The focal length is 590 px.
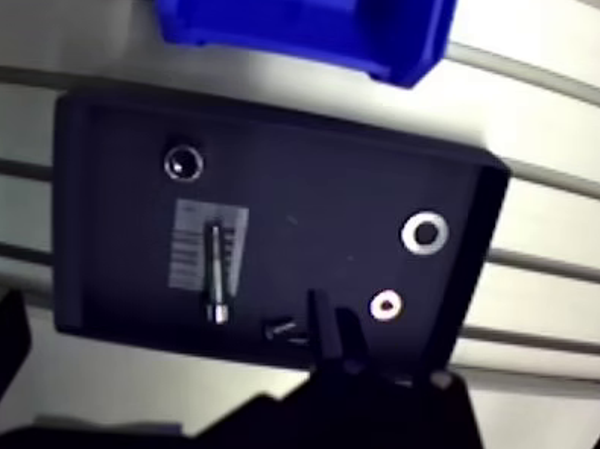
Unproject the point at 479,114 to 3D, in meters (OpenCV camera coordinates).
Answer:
(0.089, -0.055, 0.277)

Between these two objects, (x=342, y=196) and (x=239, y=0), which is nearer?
(x=239, y=0)

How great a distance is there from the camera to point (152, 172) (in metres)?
0.277

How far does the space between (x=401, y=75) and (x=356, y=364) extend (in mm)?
135

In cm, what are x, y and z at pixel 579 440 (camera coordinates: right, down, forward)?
(19.6, 14.8, 35.0)

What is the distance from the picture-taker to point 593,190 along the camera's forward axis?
11.83 inches

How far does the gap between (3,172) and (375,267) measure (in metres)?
0.205

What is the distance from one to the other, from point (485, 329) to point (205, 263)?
0.558 feet

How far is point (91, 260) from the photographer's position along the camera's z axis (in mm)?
294

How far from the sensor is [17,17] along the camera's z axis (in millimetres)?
249

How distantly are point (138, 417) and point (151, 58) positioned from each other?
212 mm

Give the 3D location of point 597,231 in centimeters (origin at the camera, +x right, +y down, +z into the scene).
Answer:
(17.1, 0.3, 30.4)

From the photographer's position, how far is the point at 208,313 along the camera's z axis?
294 mm

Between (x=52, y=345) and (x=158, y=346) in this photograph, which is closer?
(x=158, y=346)

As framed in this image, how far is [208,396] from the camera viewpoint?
1.079 ft

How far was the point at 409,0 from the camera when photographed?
0.713 ft

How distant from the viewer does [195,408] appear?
0.332m

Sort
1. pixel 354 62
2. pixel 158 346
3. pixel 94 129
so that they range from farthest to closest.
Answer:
pixel 158 346
pixel 94 129
pixel 354 62

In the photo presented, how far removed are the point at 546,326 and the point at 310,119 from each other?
0.632ft

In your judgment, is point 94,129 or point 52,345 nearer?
point 94,129

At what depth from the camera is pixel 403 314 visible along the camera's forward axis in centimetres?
31.3

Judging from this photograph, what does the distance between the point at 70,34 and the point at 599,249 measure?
30.8cm

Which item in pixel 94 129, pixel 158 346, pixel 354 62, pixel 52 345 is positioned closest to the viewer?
pixel 354 62
